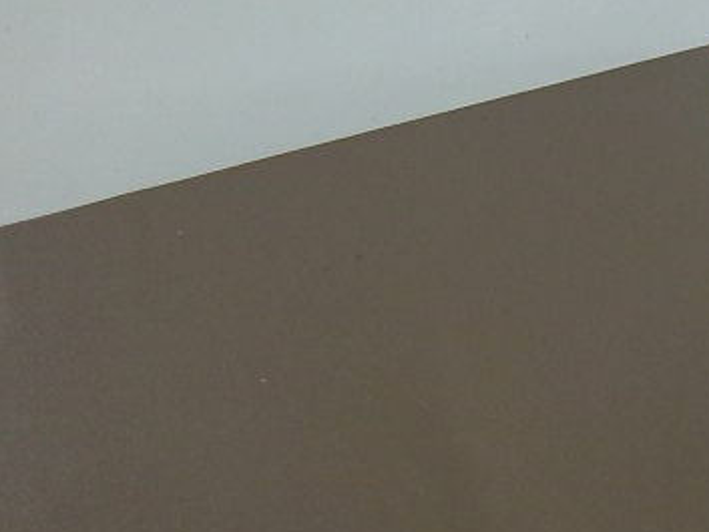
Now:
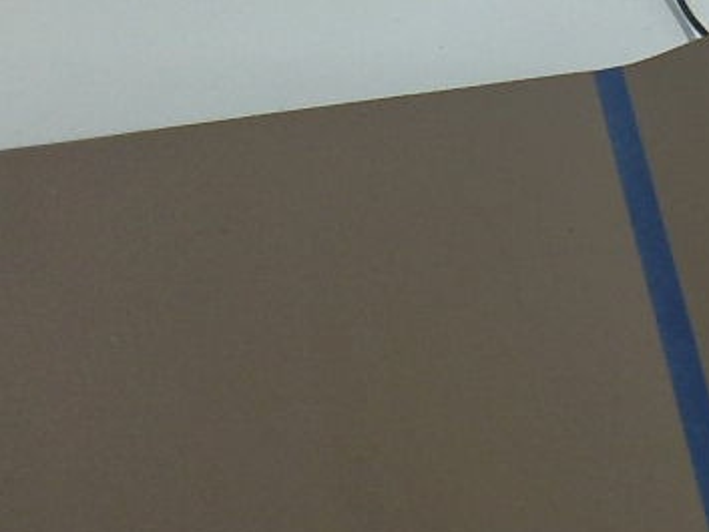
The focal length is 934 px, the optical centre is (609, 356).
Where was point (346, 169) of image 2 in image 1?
[472, 178]
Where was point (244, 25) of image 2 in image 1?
[324, 40]
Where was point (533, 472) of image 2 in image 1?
out of view
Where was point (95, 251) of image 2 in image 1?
[226, 293]
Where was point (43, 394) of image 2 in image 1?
[193, 448]
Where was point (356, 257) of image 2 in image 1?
[496, 271]
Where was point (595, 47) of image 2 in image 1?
[688, 20]
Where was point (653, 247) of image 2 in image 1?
out of view
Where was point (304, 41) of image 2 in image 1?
[387, 49]
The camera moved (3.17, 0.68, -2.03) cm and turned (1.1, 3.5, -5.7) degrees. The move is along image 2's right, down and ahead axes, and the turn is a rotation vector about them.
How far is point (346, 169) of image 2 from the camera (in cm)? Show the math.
Match in image 1: (472, 178)
Lens distortion: small
Without the rotation = (472, 178) rotated by (-1.1, -3.5, 5.7) degrees = (432, 179)
Disparity in x = 432 - 346 = 86 px
Pixels from centre = 432 - 609 = -177 px
Depth = (focal length × move right - pixels from centre × move ahead) / disparity = (934 × 3.17 - (-177) × (-2.03)) / 86 = (2960.78 - 359.31) / 86 = 2601.47 / 86 = 30.2 cm
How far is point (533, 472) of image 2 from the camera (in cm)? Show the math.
Match in image 1: out of view, so can't triangulate
Depth ≈ 26.8 cm
